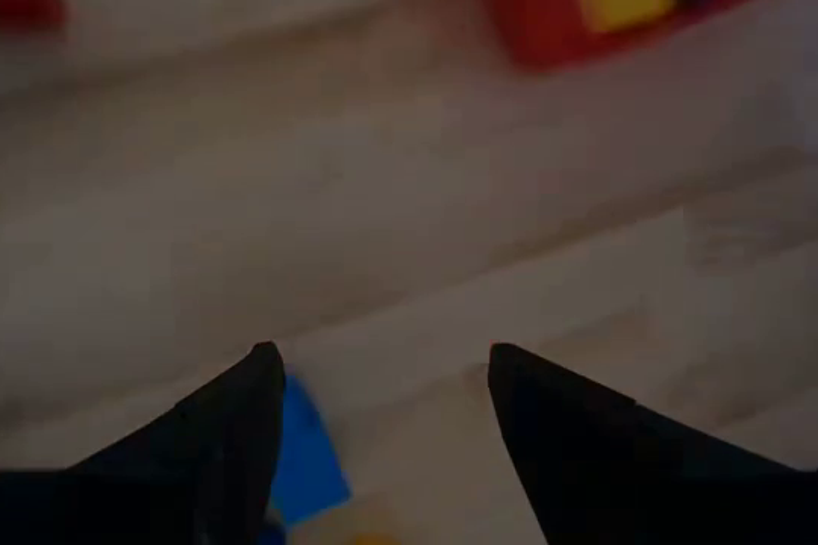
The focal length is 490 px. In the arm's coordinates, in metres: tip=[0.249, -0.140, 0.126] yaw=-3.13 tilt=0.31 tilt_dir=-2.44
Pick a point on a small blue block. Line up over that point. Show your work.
Small blue block: pixel (311, 489)
Spot straight below the gripper: (303, 277)
Gap right in the image ≈ -0.003 m
Gap up in the image ≈ -0.091 m
Image right, in the arm's axes = (cos(yaw), sin(yaw)) = (cos(-3.13), sin(-3.13)) = (-1.000, -0.012)
Image up, in the arm's axes = (-sin(yaw), cos(yaw)) = (0.012, -1.000)
Move = gap right × image right + gap up × image up = -0.003 × (-1.000, -0.012) + (-0.091) × (0.012, -1.000) = (0.002, 0.091) m
Goal = tip + move = (0.249, -0.140) + (0.002, 0.091) = (0.251, -0.049) m
Length of the move = √(0.002² + 0.091²) = 0.091 m
Lined up already (within 0.02 m)? 0.091 ≥ 0.02, so no
